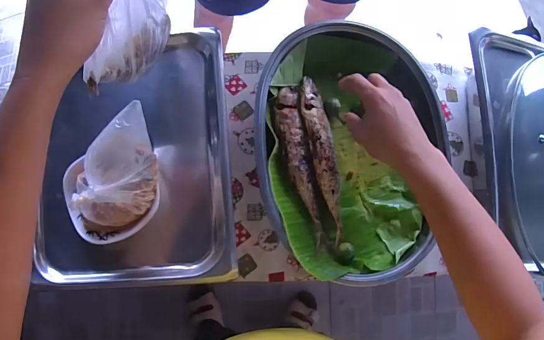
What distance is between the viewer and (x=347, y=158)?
508 millimetres

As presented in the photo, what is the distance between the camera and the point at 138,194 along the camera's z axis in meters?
0.39

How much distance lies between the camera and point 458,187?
339 mm

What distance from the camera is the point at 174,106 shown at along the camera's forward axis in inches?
22.69

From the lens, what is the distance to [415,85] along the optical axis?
511 millimetres

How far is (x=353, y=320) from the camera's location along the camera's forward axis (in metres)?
1.27

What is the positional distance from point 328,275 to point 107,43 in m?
0.32

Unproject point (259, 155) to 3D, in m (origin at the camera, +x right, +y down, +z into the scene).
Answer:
(-0.014, -0.017, 0.453)

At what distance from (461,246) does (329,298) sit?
1.05 meters

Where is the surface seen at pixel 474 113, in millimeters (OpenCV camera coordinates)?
(309, -96, 524)

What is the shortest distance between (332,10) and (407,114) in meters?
0.58

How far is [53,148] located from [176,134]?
0.20 meters

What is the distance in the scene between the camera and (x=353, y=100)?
0.45m

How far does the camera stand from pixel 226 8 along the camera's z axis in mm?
688

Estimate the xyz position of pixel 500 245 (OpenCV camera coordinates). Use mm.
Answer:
(207, 59, 295)

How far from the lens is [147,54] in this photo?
1.079 ft
